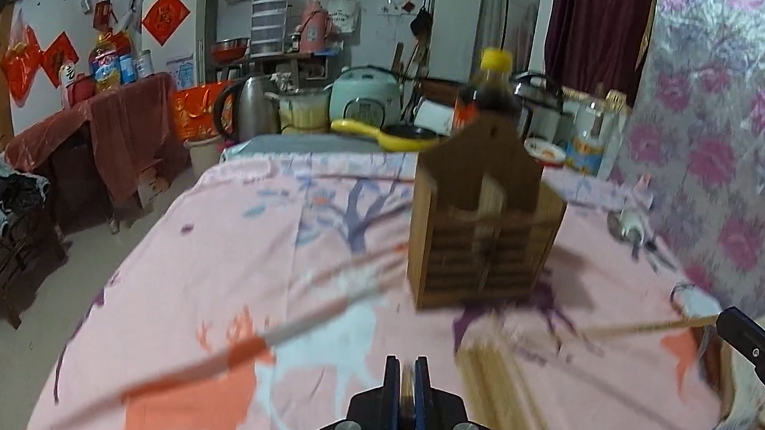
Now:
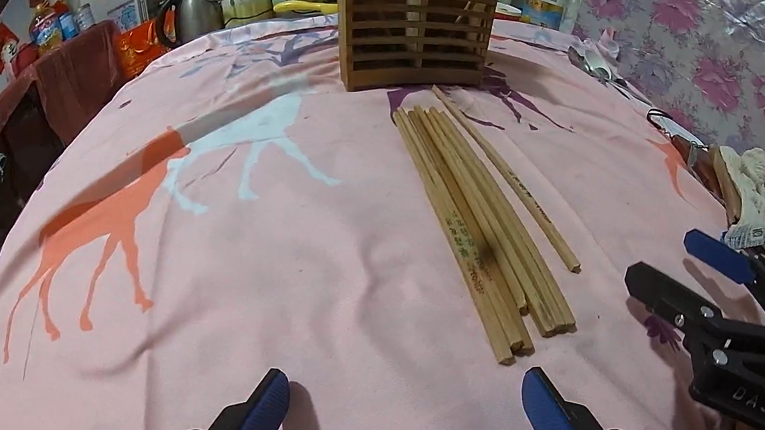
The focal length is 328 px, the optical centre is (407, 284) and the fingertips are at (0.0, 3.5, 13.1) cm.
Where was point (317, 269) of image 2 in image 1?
out of view
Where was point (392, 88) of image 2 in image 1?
[456, 311]
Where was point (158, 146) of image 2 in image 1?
[244, 348]
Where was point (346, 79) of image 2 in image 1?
[416, 298]
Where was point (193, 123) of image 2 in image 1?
[277, 330]
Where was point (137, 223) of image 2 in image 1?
out of view
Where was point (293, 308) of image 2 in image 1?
out of view
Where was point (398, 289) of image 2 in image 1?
out of view
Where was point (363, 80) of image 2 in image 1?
[430, 300]
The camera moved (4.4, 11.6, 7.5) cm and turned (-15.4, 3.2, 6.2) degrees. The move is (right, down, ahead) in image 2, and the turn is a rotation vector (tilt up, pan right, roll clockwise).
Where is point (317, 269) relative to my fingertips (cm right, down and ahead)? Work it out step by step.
In image 1: out of view, so can't triangulate
Depth by eye ≈ 15.2 cm
Right of the camera = (x − centre x) × depth ÷ focal length = (317 − 407) × 15.2 ÷ 328 = -4.2 cm
Down from the camera = (y − centre y) × depth ÷ focal length = (269 − 284) × 15.2 ÷ 328 = -0.7 cm
Offset = (right, down, depth) − fingertips = (-4.2, -0.7, 15.2) − (0.0, 3.5, 13.1) = (-4.2, -4.2, 2.1) cm
Between the fingers? no
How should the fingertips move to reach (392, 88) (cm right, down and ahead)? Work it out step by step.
In image 1: (456, 311)
Lens distortion: too large to triangulate
Depth by eye ≈ 27.2 cm
Right of the camera ≈ -1.4 cm
Down from the camera ≈ -18.6 cm
Offset = (right, down, depth) − fingertips = (-1.4, -18.6, 27.2) − (0.0, 3.5, 13.1) = (-1.4, -22.1, 14.1) cm
Between the fingers? no
